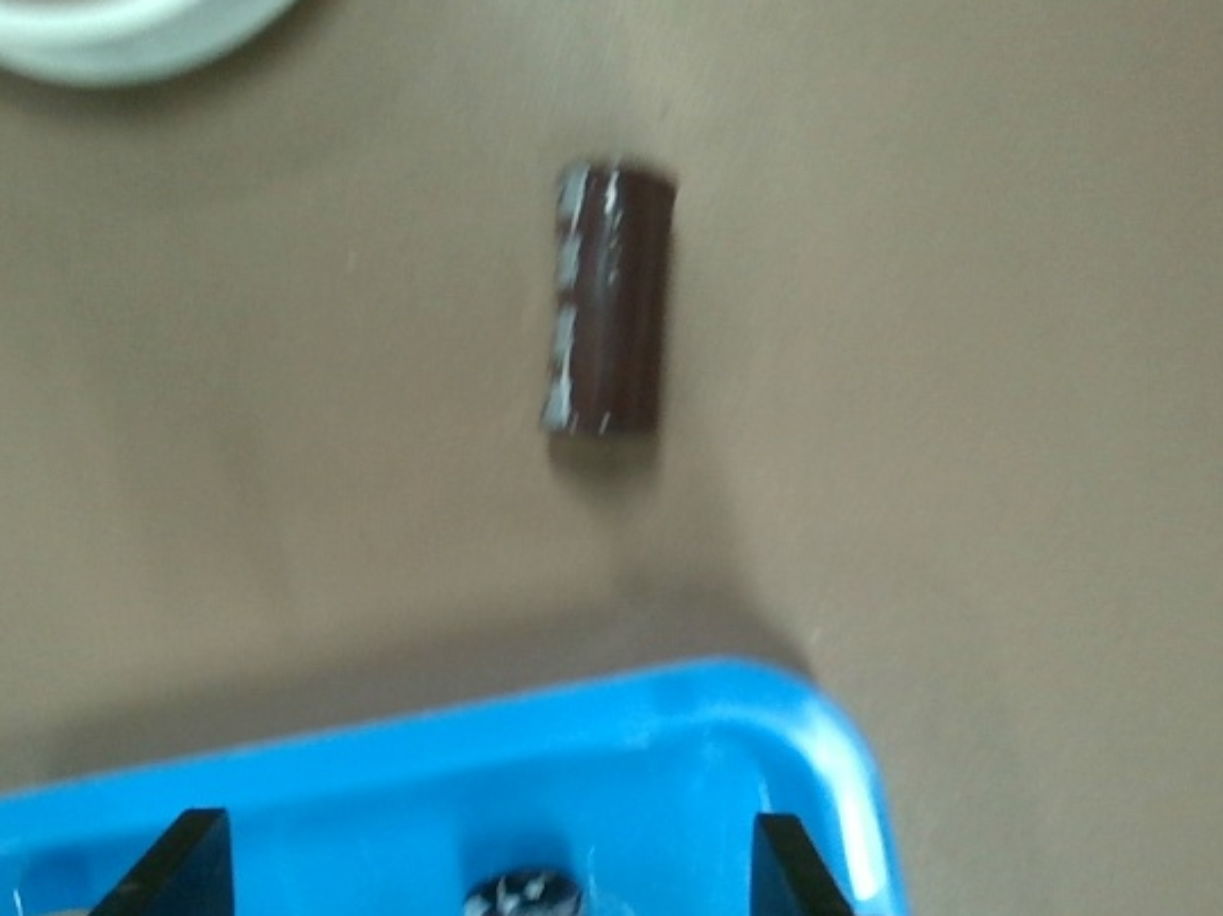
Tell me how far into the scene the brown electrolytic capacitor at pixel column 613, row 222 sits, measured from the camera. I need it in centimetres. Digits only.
20.1
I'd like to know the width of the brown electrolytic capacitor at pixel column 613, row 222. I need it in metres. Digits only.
0.025
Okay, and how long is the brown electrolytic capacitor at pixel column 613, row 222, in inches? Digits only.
2.4
